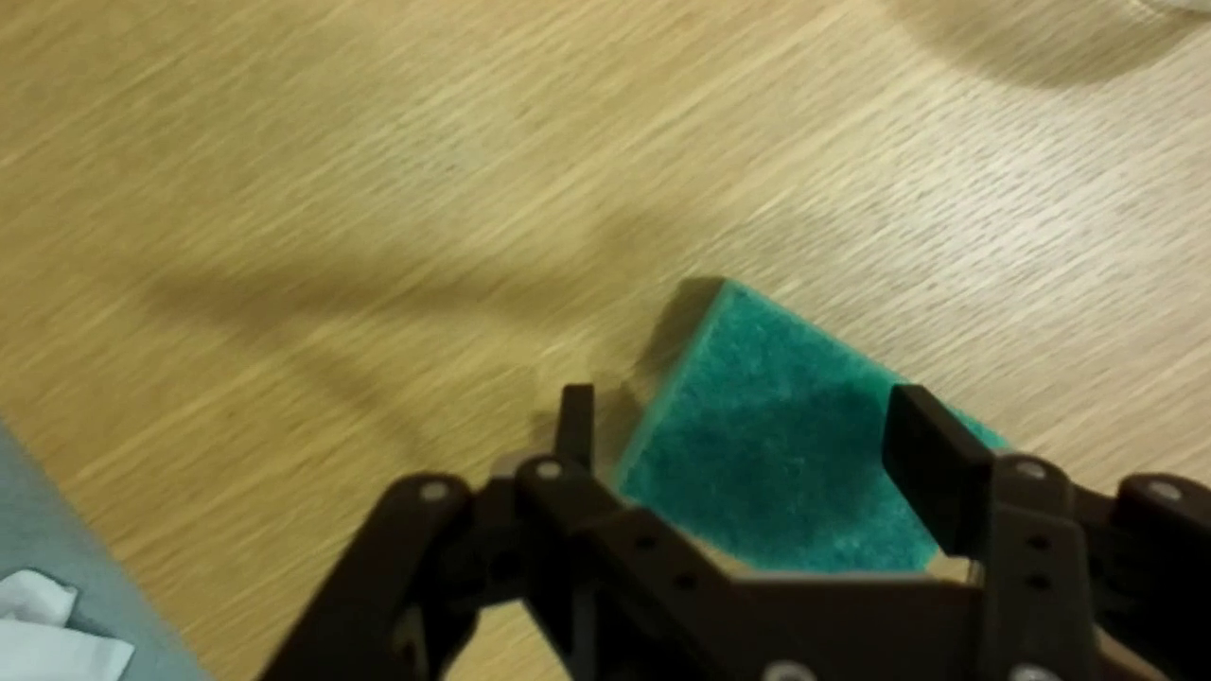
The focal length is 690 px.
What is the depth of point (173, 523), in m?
0.19
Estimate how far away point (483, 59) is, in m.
0.17
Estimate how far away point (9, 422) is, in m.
0.18
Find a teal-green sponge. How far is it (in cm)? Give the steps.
Position in the image: (750, 462)
Opposite edges: (745, 560), (862, 355)
Size in pixels = sqrt((862 - 745)**2 + (560 - 355)**2) = 236 px
Physical size ~ 6.1 cm
Depth = focal length * physical size / size in pixels = 690 * 6.1 / 236 = 17.8 cm
